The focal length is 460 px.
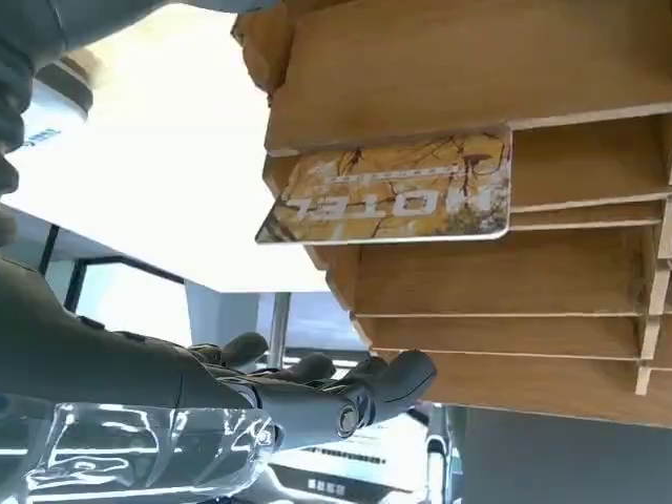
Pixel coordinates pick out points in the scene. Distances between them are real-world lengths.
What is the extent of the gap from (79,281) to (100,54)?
146.45 inches

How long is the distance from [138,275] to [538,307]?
3.557 metres

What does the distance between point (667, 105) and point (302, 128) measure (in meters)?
0.085

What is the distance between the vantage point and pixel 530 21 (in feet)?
0.371

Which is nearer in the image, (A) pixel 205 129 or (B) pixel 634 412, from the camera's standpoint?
(B) pixel 634 412

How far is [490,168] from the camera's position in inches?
3.92

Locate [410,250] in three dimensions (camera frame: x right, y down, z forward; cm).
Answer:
(3.1, -0.1, 19.1)

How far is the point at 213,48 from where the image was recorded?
0.670 feet

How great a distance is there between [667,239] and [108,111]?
10.51 inches

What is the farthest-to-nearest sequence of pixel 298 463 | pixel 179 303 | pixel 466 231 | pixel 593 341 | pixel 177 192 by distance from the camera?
pixel 298 463 → pixel 179 303 → pixel 177 192 → pixel 593 341 → pixel 466 231

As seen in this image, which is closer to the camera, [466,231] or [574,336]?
[466,231]

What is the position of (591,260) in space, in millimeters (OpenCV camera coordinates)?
(88, 3, 159)

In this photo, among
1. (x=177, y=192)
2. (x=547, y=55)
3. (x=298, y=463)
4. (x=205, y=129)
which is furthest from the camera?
(x=298, y=463)

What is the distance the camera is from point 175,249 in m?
0.511

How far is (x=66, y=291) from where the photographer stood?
342.8cm

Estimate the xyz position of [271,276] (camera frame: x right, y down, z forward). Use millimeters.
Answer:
(-84, 32, 587)

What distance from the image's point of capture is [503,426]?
0.284 m

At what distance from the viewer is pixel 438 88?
116mm

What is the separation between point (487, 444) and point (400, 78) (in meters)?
0.243

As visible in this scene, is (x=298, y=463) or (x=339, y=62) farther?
(x=298, y=463)

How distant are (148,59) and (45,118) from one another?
62mm

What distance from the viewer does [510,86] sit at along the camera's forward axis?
109mm

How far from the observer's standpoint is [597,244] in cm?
16.0
